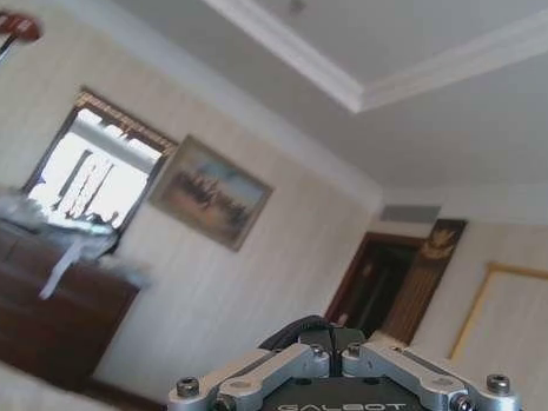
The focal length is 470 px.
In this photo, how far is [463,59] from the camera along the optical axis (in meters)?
2.12

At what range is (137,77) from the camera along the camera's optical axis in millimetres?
3544

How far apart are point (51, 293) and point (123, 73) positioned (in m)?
1.65

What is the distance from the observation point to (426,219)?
3509mm

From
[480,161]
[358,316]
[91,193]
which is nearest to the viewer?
[480,161]

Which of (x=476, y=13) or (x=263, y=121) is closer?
(x=476, y=13)

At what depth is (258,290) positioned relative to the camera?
3873mm

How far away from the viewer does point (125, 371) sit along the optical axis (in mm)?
3513

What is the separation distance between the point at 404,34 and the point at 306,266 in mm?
2250

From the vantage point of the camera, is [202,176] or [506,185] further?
[202,176]

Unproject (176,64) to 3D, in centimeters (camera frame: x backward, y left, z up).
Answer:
(-361.6, 73.3, 106.5)

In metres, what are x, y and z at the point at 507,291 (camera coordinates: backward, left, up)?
(-2.510, -1.318, -0.485)

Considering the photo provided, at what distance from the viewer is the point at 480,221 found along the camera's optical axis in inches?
117.64

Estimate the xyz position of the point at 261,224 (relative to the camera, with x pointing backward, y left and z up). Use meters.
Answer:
(-3.878, 0.102, -0.161)

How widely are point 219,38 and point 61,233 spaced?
1.59 meters

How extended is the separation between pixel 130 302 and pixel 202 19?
1848mm

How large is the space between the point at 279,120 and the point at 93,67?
4.706ft

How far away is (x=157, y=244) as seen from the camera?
3.59 m

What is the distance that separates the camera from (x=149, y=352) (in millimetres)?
3573

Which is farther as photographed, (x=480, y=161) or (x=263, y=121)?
(x=263, y=121)

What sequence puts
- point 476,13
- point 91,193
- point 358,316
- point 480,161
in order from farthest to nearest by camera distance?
point 358,316 → point 91,193 → point 480,161 → point 476,13

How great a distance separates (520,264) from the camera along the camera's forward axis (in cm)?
253.6

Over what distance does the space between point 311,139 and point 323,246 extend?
93.7 cm
